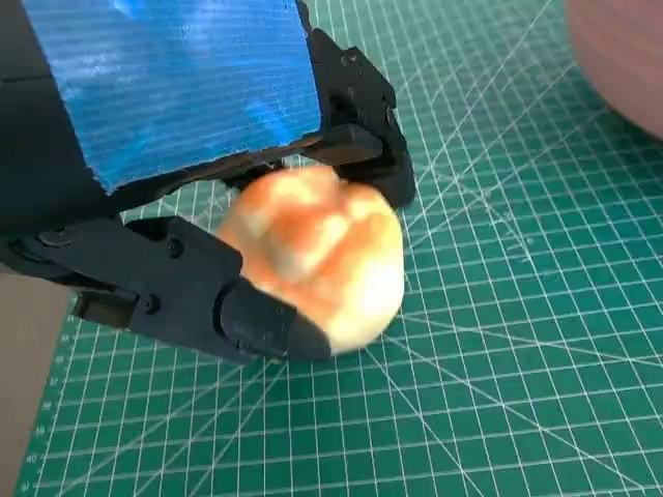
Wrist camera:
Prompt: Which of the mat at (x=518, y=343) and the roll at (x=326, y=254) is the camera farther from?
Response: the mat

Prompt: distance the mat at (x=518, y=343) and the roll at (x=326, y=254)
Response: approximately 8.2 centimetres

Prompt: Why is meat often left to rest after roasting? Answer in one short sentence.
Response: Resting helps the meat hold on to its juices when it is cut.

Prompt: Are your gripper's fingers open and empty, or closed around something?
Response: They are closed around a round object.

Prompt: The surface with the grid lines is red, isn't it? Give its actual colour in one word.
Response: Green

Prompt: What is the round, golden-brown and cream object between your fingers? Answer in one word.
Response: Bun

